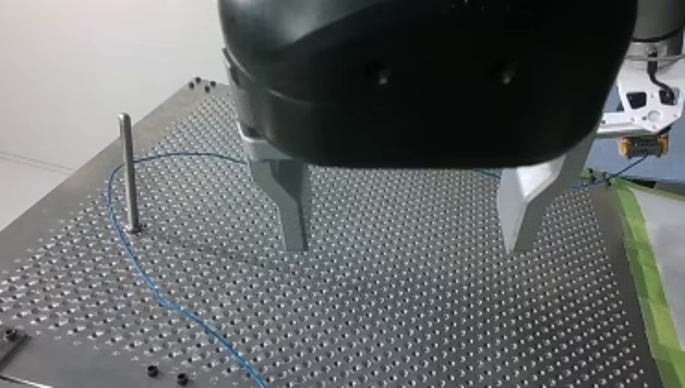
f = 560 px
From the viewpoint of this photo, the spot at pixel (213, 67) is 162 centimeters away.
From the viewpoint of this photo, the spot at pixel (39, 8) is 163 centimeters away.
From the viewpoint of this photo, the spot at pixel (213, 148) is 91 centimeters away.
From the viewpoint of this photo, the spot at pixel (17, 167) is 192 centimeters away.
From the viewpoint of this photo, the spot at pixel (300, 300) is 65 centimeters away.
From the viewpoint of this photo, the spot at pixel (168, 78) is 167 centimeters away.
